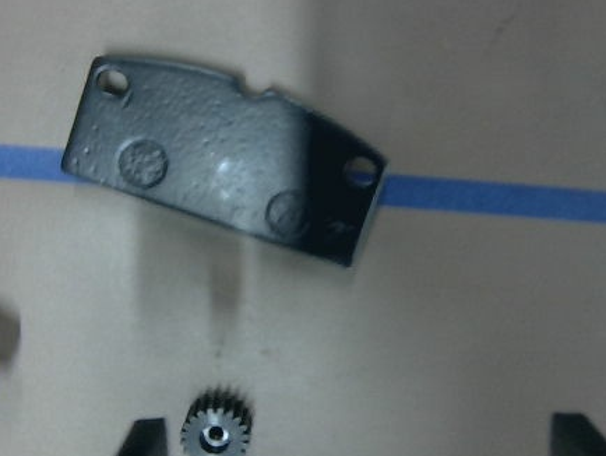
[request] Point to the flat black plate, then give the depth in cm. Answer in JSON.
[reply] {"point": [225, 158], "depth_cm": 18.6}
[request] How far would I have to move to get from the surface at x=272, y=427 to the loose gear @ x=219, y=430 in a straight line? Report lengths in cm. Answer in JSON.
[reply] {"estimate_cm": 1.7}
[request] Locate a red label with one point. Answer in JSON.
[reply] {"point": null}
